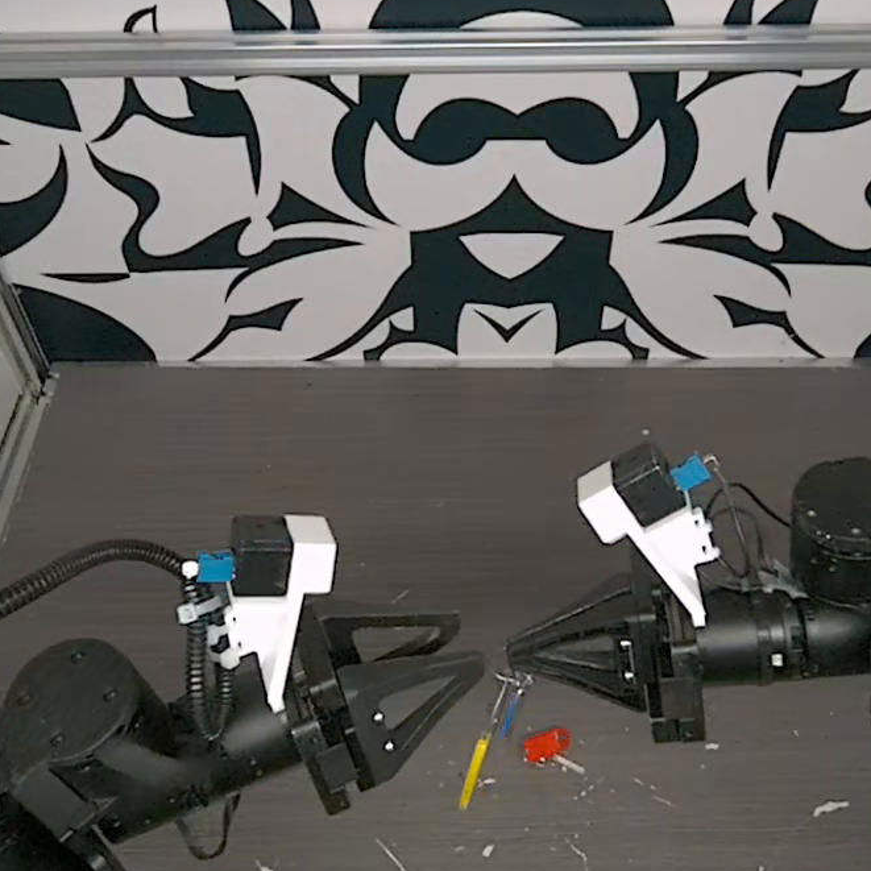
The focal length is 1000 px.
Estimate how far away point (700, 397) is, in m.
1.246
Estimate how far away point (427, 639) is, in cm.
55.7
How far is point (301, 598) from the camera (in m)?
0.473
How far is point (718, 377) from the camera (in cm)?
125.2
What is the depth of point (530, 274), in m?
1.167
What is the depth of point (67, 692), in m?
0.431
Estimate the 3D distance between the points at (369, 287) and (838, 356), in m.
0.602
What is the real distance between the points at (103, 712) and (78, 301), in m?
0.891
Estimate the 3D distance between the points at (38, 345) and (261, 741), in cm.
91.5
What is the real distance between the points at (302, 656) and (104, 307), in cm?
84.0
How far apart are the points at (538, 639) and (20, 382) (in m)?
0.952
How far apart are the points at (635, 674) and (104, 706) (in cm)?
26.8
